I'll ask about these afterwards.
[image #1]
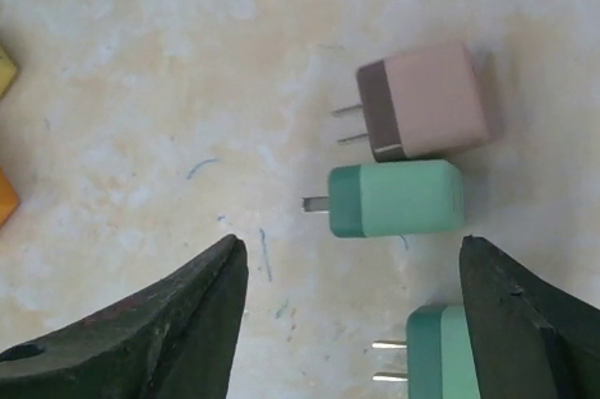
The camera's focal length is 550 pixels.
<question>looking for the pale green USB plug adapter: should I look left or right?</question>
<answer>right</answer>
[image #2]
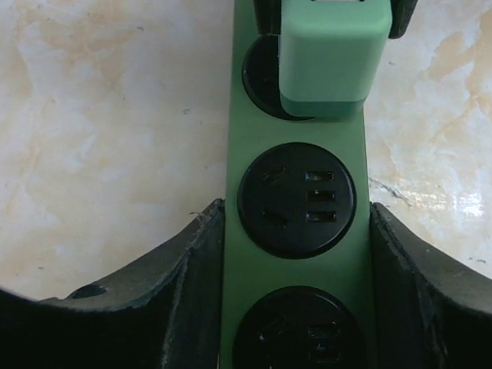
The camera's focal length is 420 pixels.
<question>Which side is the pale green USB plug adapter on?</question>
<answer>right</answer>
